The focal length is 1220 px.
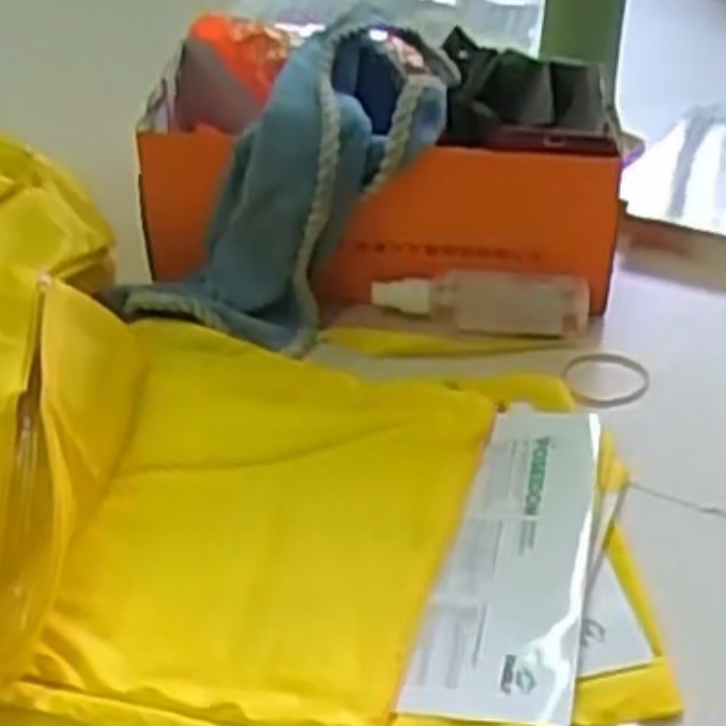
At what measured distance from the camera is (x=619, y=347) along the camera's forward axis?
80.4 centimetres

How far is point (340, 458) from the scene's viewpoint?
2.245 feet

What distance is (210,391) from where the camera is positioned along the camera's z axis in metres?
0.732

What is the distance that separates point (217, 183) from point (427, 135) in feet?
0.442

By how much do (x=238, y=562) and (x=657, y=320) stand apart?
36.7 centimetres

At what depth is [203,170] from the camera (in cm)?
77.8

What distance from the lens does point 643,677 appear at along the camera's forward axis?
56.1 cm

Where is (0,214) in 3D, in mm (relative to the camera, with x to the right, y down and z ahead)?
(-212, -86, 759)

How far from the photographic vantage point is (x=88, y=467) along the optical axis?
2.126ft

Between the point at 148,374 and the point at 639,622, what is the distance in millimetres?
320

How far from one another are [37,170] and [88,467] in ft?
0.776

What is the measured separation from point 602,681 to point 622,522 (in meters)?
0.112

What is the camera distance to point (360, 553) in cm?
62.0

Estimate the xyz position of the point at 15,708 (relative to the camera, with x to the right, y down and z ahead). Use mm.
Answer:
(-152, 152, 544)

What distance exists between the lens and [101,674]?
568 millimetres

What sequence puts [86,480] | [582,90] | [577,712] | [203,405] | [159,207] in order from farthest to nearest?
1. [582,90]
2. [159,207]
3. [203,405]
4. [86,480]
5. [577,712]

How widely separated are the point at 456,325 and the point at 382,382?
7.5 centimetres

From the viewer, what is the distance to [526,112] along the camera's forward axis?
0.936 meters

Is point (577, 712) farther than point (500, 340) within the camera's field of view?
No

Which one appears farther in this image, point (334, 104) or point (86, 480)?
point (334, 104)

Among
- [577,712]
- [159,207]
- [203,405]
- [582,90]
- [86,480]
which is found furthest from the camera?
[582,90]

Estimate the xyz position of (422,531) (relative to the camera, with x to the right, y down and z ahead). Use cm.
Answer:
(3.1, 8.8, 62.8)

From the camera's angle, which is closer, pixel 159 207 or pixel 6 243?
pixel 6 243
